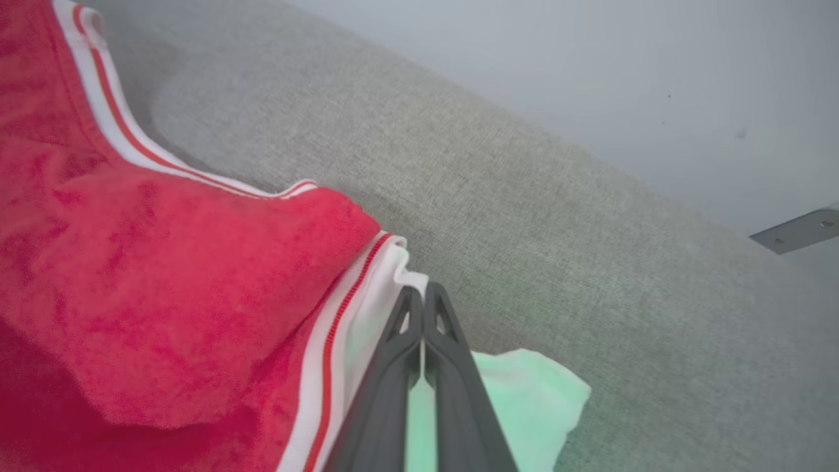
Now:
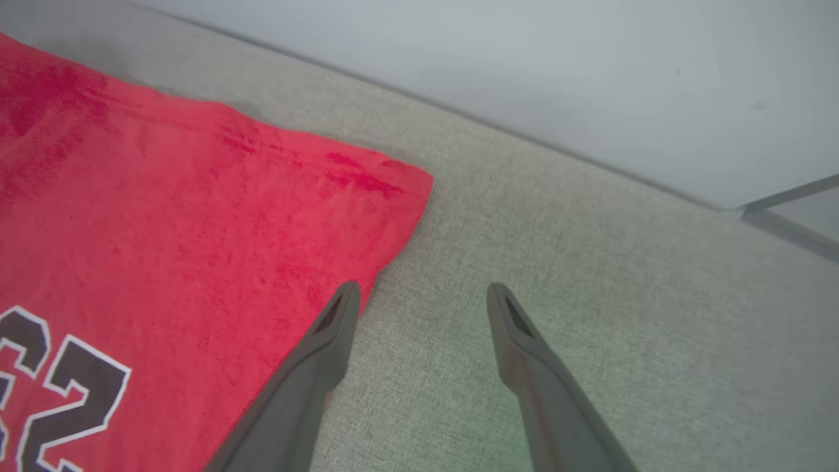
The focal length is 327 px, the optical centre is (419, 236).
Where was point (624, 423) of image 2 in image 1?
[618, 367]
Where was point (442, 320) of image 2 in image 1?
[438, 233]
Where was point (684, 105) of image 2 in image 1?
[673, 129]
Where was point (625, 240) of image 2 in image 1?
[622, 201]
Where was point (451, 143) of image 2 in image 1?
[467, 97]
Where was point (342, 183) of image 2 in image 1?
moved
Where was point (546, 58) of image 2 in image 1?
[555, 69]
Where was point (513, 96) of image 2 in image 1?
[521, 108]
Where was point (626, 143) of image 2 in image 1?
[618, 170]
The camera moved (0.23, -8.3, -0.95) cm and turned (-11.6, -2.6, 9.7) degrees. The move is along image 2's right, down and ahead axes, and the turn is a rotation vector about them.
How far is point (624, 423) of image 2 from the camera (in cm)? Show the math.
Same point in image 1: (618, 367)
Lens distortion: small
With the camera's turn undone = (618, 367) rotated by (11.6, 2.6, -9.7) degrees = (642, 263)
Shift in y = 263 - 423 = -160 px
Pixels from centre = 263 - 236 = 27 px
Depth = (focal length * move down - pixels from centre * move ahead) / shift = (327 * (-8.3) - 27 * (-0.95)) / (-160) = (-2714.1 - (-25.65)) / (-160) = -2688.45 / (-160) = 16.8 cm
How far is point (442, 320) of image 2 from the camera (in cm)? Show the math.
Same point in image 1: (438, 233)
Lens distortion: small
With the camera's turn undone = (438, 233) rotated by (11.6, 2.6, -9.7) degrees = (447, 161)
Shift in y = 161 - 320 = -159 px
Pixels from centre = 161 - 236 = -75 px
Depth = (focal length * move down - pixels from centre * move ahead) / shift = (327 * (-8.3) - (-75) * (-0.95)) / (-159) = (-2714.1 - 71.25) / (-159) = -2785.35 / (-159) = 17.5 cm
